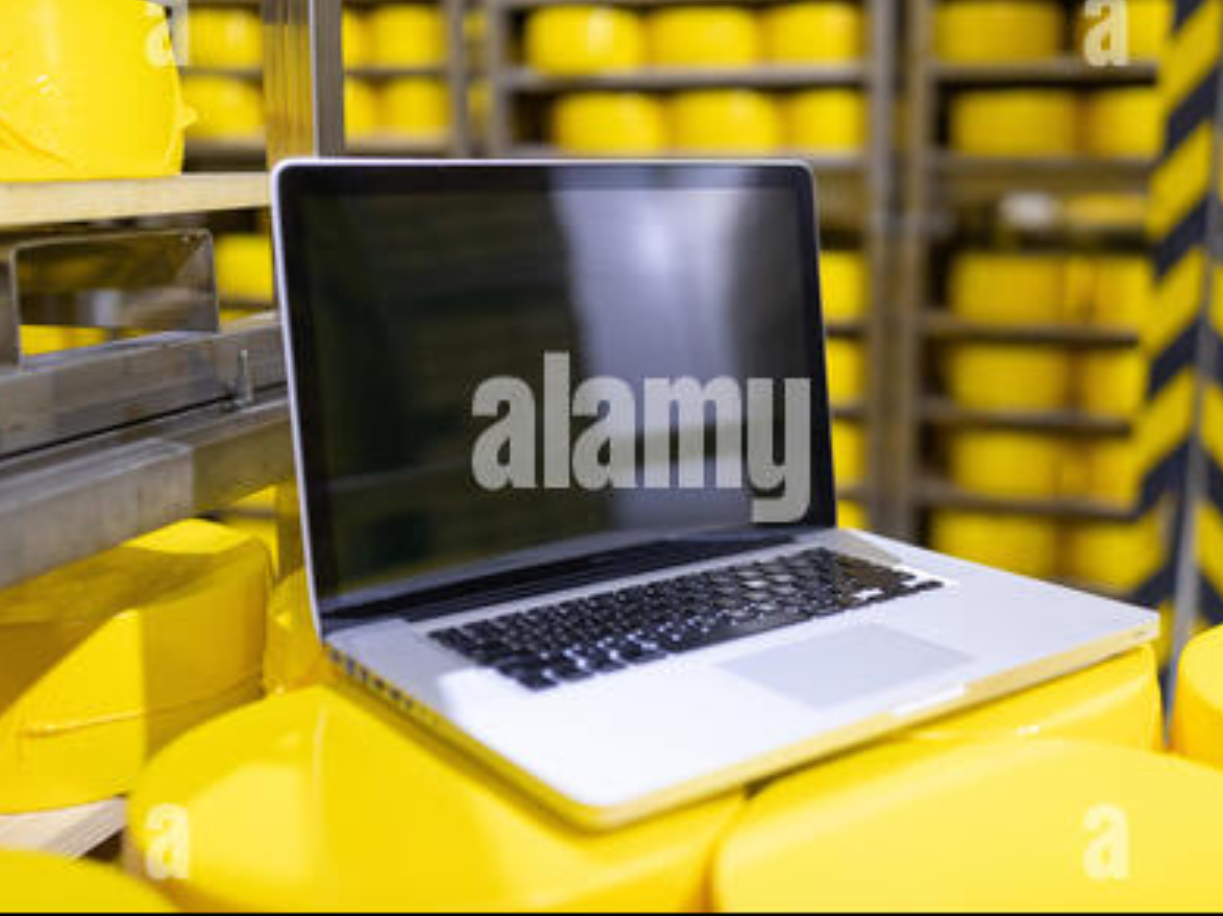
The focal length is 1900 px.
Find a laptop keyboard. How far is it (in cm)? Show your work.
Pixel: (677, 617)
Endpoints: (439, 642), (933, 579)
Size in pixels = √((933 − 439)² + (642 − 579)²) = 498 px
Real size ≈ 26.3 cm
Depth = focal length × real size / size in pixels = 1900 × 26.3 / 498 = 100.3 cm
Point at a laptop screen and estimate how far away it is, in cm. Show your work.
Pixel: (545, 364)
Endpoints: (295, 389), (821, 339)
Size in pixels = √((821 − 295)² + (389 − 339)²) = 528 px
Real size ≈ 29.7 cm
Depth = focal length × real size / size in pixels = 1900 × 29.7 / 528 = 106.9 cm
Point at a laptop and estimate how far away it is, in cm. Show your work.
Pixel: (611, 486)
Endpoints: (273, 211), (924, 717)
Size in pixels = √((924 − 273)² + (717 − 211)²) = 825 px
Real size ≈ 44.7 cm
Depth = focal length × real size / size in pixels = 1900 × 44.7 / 825 = 102.9 cm
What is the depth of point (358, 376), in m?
0.989
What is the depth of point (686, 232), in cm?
112.6
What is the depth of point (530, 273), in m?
1.071
